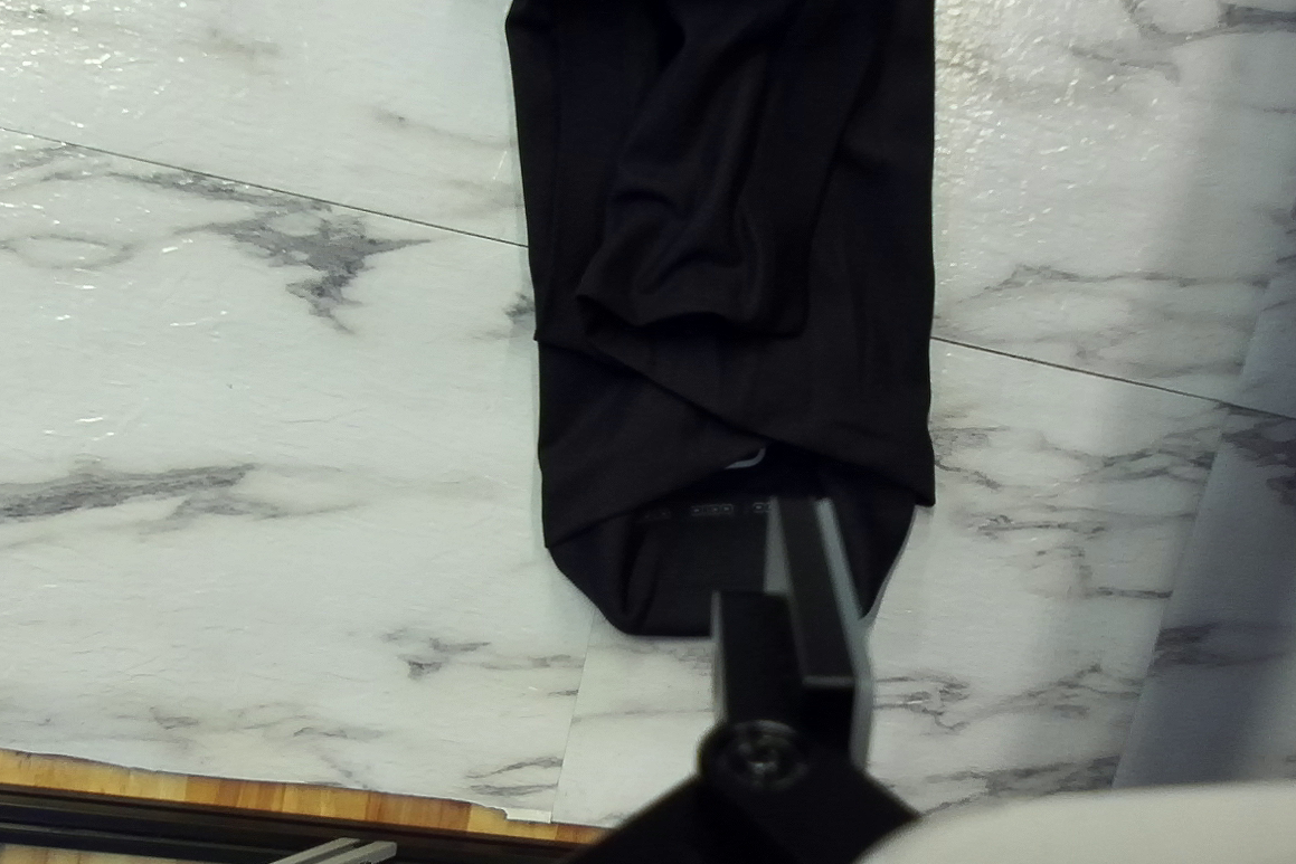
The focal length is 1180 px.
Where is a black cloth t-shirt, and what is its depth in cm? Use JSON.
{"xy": [718, 32], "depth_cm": 47.8}
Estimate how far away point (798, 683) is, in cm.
11.4
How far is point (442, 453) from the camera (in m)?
0.545
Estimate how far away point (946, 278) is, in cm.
56.9
